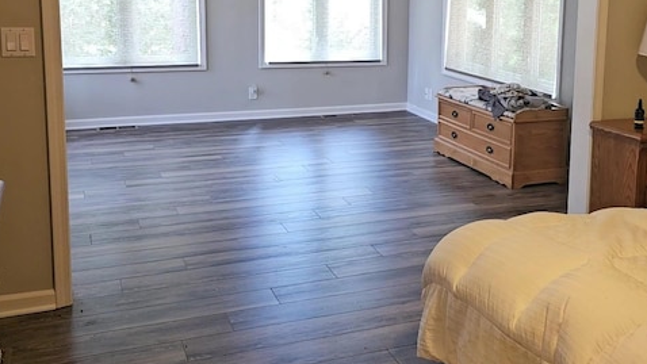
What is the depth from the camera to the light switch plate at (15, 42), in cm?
330.0
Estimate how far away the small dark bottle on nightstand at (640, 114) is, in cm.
435.9
